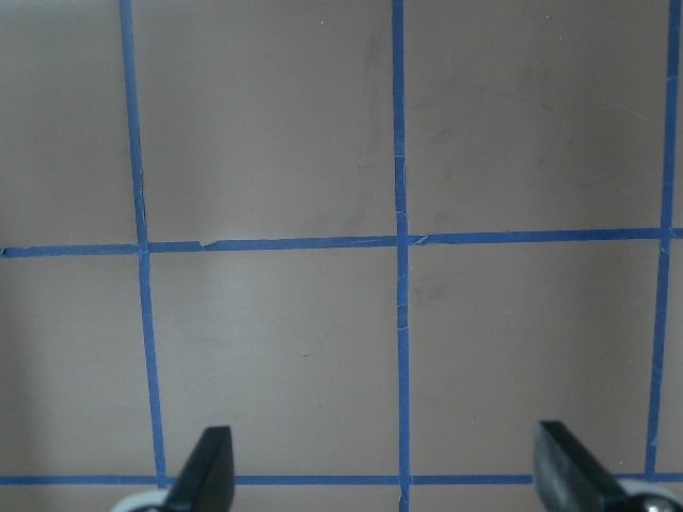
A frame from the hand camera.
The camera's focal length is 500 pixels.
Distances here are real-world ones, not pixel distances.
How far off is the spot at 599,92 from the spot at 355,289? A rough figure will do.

0.28 metres.

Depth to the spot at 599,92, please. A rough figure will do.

0.43 metres.

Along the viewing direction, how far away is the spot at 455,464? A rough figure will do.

0.48 metres.

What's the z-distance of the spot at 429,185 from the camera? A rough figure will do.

0.45 metres.

